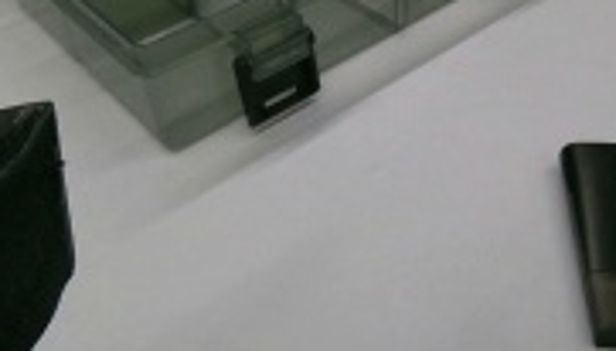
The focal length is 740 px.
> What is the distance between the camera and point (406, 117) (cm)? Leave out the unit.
23.2
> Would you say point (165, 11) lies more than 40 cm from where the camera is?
Nope
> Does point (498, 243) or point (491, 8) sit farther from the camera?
point (491, 8)
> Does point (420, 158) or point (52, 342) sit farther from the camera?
point (420, 158)
